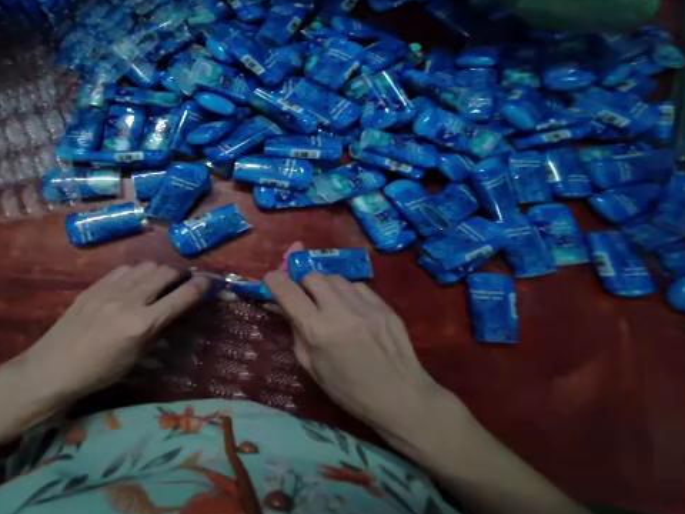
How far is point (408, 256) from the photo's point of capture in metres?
0.44

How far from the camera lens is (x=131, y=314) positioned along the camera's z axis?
0.27 m

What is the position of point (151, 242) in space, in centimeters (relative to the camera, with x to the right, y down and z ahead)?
(-16.8, -1.2, 38.8)

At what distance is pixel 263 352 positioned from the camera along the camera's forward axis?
0.41 m

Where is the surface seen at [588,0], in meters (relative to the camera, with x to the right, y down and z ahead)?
(0.197, -0.269, 0.364)

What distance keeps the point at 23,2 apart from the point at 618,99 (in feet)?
1.93

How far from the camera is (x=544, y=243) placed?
462mm

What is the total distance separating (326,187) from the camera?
40.4cm

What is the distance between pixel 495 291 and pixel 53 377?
13.54 inches

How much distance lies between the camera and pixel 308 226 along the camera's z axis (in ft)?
1.38

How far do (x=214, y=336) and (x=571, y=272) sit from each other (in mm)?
321

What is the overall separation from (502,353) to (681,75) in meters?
0.42

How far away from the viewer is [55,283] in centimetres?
35.7

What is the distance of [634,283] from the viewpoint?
486mm

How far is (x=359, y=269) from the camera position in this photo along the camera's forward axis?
41.5 centimetres

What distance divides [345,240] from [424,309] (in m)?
0.10

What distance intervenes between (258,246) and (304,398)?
15.6cm

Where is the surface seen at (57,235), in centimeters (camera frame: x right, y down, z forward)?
(-24.7, -1.8, 36.0)
